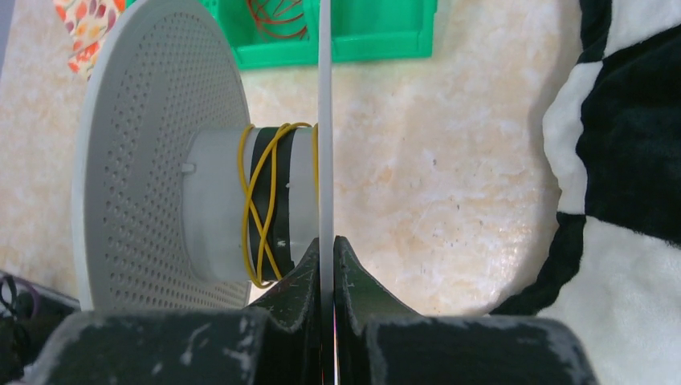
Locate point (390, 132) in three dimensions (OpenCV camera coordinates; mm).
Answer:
(59, -73, 408)

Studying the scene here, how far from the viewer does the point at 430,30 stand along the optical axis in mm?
350

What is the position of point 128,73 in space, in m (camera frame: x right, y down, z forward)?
(-0.072, -0.041, 0.117)

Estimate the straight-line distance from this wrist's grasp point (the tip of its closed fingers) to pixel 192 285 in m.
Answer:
0.065

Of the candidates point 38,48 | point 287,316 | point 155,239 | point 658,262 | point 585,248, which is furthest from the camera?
point 38,48

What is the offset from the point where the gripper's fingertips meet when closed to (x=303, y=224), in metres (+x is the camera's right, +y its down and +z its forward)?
(-0.013, -0.008, 0.004)

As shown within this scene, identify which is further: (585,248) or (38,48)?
(38,48)

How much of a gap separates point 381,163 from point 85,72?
1.459ft

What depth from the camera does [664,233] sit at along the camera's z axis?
8.31 inches

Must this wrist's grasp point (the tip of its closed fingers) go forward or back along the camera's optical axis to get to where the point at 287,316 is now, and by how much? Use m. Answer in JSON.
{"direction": "back", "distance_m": 0.079}

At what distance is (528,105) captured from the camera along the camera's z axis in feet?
1.214

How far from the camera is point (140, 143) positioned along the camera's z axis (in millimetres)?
122

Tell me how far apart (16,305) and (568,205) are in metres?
0.763

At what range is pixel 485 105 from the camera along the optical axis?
381 mm

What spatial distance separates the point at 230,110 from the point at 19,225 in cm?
59.1

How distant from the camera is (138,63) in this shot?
0.402ft

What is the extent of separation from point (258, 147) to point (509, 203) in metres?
0.304

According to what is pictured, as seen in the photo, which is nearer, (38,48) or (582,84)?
(582,84)

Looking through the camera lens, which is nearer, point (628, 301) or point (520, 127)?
point (628, 301)

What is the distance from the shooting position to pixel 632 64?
0.253 meters

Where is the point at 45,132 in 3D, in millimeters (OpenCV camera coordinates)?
(-476, -100, 553)

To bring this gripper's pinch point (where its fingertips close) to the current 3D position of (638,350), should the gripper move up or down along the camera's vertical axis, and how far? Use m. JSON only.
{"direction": "down", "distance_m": 0.077}

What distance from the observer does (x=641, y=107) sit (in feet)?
0.790

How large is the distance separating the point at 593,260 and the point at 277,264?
265 millimetres

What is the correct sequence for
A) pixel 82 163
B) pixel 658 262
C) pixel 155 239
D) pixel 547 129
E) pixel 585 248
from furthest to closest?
pixel 547 129 > pixel 585 248 > pixel 658 262 > pixel 155 239 > pixel 82 163

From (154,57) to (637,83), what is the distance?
0.307 meters

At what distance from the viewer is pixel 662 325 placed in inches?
8.23
